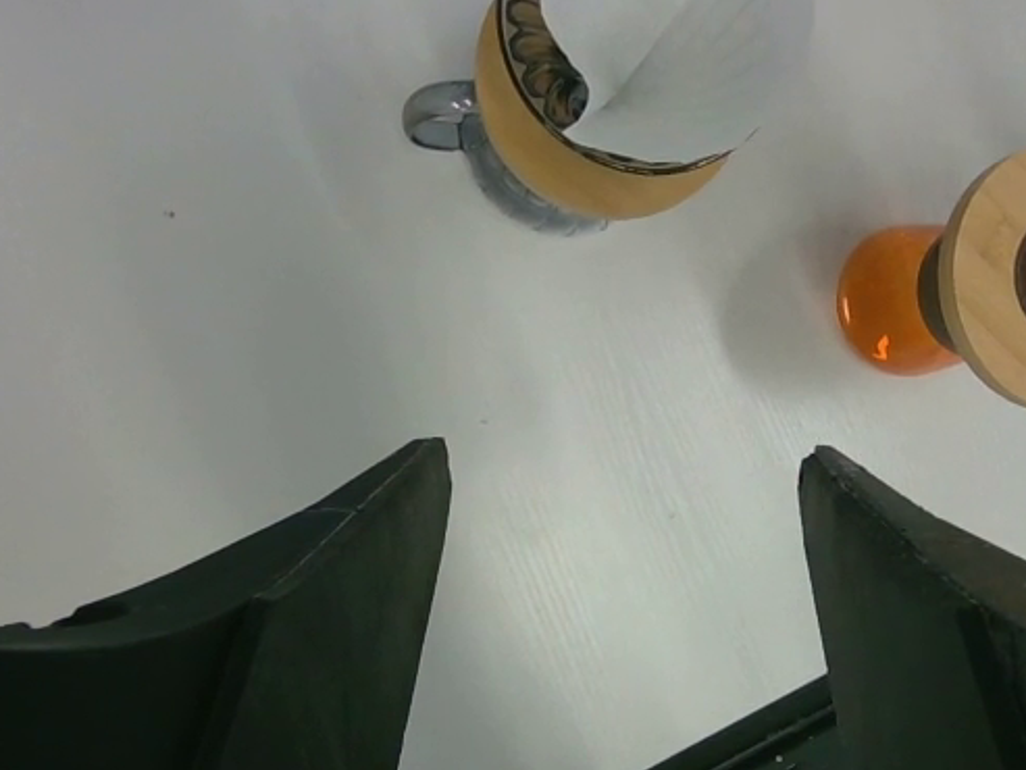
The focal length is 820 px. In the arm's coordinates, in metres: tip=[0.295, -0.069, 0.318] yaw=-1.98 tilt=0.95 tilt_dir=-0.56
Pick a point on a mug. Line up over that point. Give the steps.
Mug: at (504, 117)
Spot straight below the gripper: (519, 434)
Offset right in the picture ≈ -0.014 m
Offset up in the picture ≈ 0.125 m
Picture right, in the arm's axes = (cos(yaw), sin(yaw)) = (cos(-1.98), sin(-1.98)) = (-0.398, -0.917)
Picture up, in the arm's axes = (-sin(yaw), cos(yaw)) = (0.917, -0.398)
Move = offset right × picture right + offset up × picture up = -0.014 × (-0.398, -0.917) + 0.125 × (0.917, -0.398) = (0.120, -0.037) m
Goal = tip + move = (0.295, -0.069) + (0.120, -0.037) = (0.415, -0.106) m
Length of the move = √(0.120² + (-0.037)²) = 0.126 m
Lined up to begin with (within 0.02 m)? 0.126 ≥ 0.02, so no
